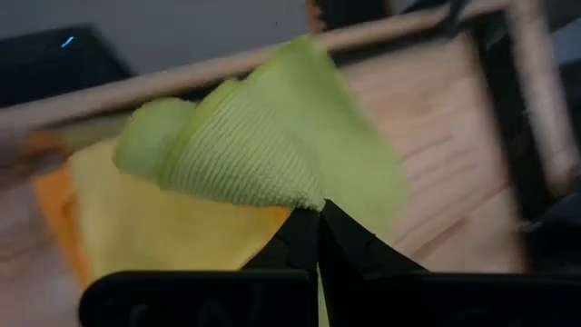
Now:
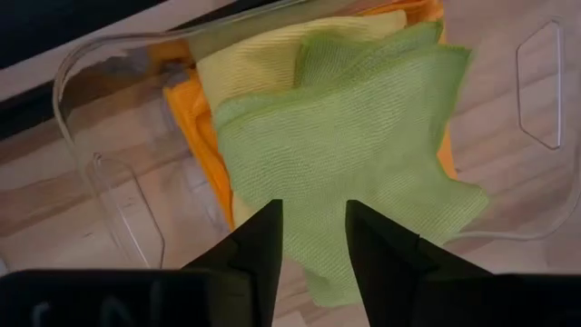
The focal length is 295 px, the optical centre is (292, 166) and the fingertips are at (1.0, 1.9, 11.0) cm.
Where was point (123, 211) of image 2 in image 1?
out of view
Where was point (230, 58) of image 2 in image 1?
[104, 152]
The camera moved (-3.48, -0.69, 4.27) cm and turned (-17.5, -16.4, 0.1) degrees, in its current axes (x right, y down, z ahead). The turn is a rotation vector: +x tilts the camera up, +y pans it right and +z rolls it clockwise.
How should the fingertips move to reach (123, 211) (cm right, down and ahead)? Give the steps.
Same point in image 1: out of view, so can't triangulate
Estimated depth ≈ 23.9 cm
Right of the camera = (x − centre x) × depth / focal length = (123 − 292) × 23.9 / 295 = -13.7 cm
Down from the camera = (y − centre y) × depth / focal length = (211 − 166) × 23.9 / 295 = 3.6 cm
Offset = (right, down, depth) − fingertips = (-13.7, 3.6, 23.9) − (1.0, 1.9, 11.0) = (-14.7, 1.7, 12.9) cm
Between the fingers? no
